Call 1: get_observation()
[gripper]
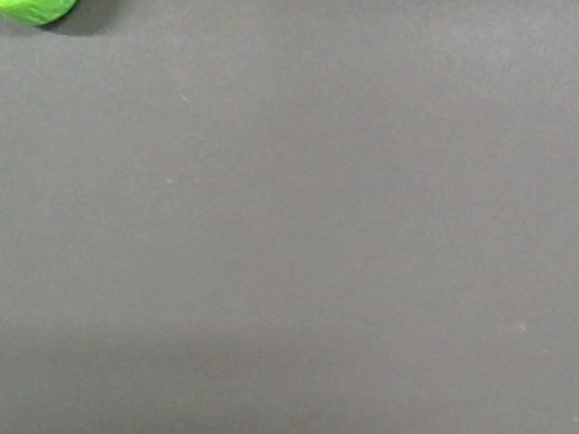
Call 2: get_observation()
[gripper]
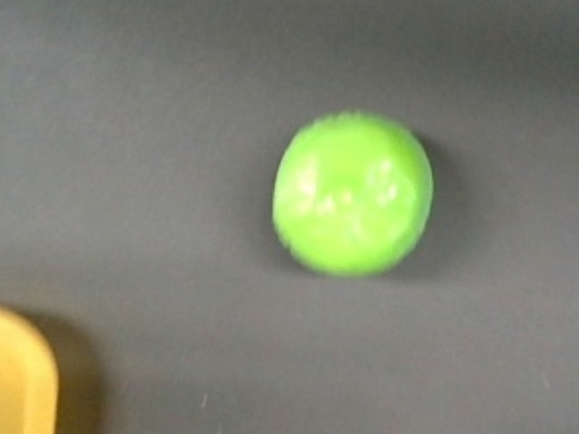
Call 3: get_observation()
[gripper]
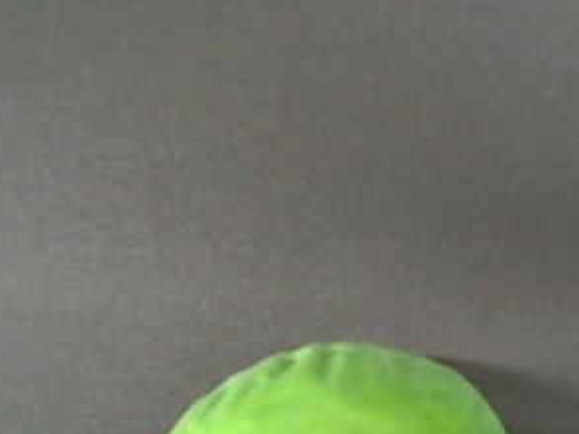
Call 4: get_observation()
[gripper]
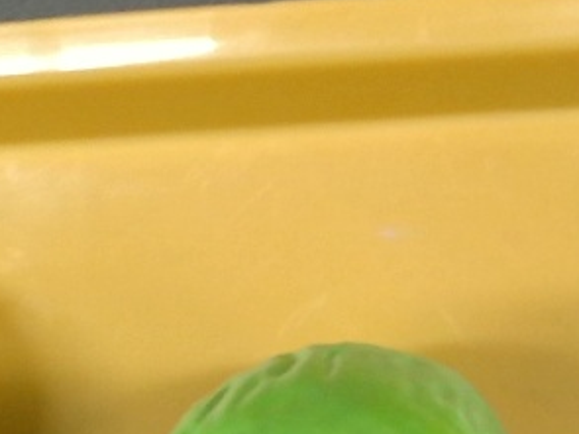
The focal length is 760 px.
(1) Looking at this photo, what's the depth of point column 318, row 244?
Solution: 19.5 centimeters
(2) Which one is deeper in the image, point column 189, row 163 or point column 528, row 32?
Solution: point column 189, row 163
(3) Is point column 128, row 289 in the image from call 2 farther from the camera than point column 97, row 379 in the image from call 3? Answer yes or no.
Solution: yes
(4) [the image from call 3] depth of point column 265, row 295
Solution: 18.3 centimeters
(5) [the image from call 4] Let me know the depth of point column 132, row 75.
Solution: 18.1 centimeters
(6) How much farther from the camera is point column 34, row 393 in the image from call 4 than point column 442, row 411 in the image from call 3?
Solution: 8.7 centimeters
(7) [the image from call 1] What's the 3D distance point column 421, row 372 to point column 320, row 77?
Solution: 23.6 centimeters
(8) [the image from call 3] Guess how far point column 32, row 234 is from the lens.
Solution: 19.2 centimeters
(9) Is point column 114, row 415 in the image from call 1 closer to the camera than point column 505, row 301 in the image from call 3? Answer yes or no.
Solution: no
